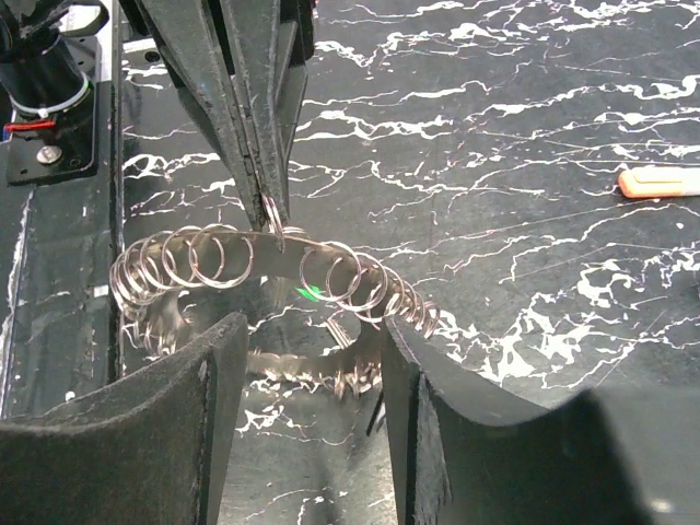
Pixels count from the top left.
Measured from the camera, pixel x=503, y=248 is 0.350 metres away.
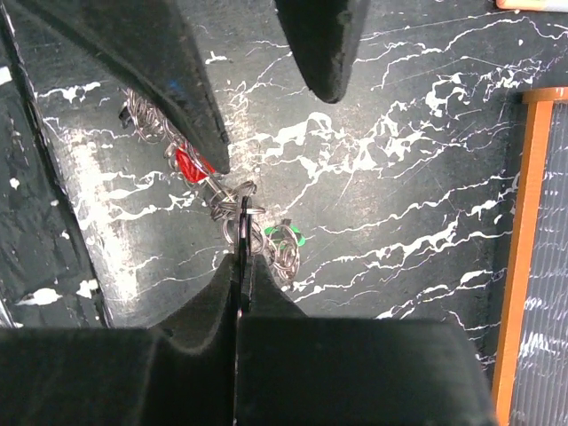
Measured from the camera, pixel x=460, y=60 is 0.350 metres away.
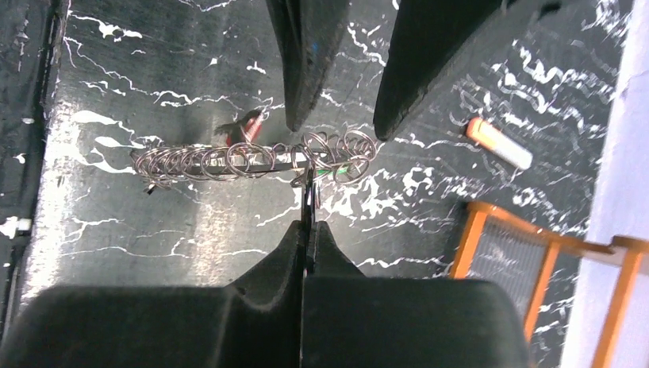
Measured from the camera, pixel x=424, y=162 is 0.383 metres away.
